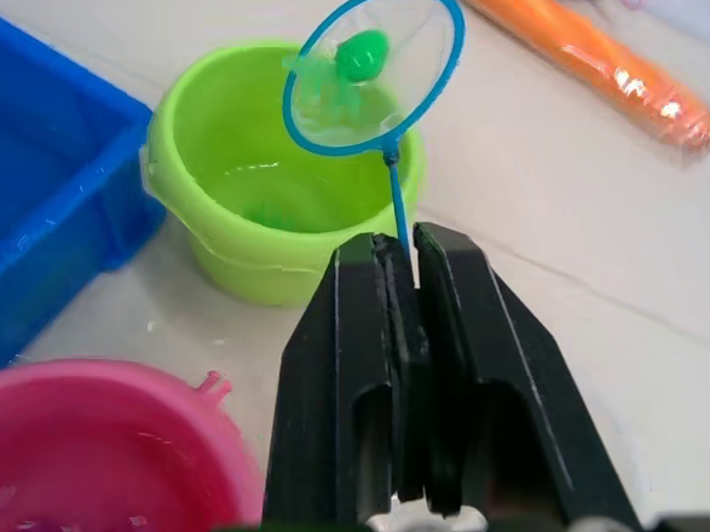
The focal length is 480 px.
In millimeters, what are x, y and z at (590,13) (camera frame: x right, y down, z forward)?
(259, -277, 505)

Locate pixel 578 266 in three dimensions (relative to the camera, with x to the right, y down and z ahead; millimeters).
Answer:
(158, 1, 331)

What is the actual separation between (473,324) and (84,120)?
0.784 ft

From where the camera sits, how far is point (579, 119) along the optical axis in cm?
42.5

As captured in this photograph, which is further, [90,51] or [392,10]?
[90,51]

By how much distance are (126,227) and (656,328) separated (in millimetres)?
342

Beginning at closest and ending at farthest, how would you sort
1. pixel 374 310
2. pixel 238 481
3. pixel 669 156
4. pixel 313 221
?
pixel 374 310
pixel 238 481
pixel 313 221
pixel 669 156

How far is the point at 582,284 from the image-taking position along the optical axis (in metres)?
0.326

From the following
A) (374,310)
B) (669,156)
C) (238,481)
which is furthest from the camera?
(669,156)

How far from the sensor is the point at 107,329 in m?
0.237

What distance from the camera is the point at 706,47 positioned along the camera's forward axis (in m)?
0.532

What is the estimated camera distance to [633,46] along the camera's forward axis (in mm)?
492

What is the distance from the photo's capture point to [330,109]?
18.1 centimetres

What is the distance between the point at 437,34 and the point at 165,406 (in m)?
0.165

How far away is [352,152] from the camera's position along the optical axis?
0.547 feet

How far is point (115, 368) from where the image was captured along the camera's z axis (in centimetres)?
15.9

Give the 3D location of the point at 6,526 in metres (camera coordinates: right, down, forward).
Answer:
(-0.132, 0.099, 0.179)

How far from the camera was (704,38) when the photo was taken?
20.89 inches

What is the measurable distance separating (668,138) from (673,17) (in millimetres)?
216

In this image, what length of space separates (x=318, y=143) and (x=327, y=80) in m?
0.027

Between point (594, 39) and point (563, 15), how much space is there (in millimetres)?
36

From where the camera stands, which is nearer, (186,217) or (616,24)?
(186,217)

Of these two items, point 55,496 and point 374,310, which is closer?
point 374,310
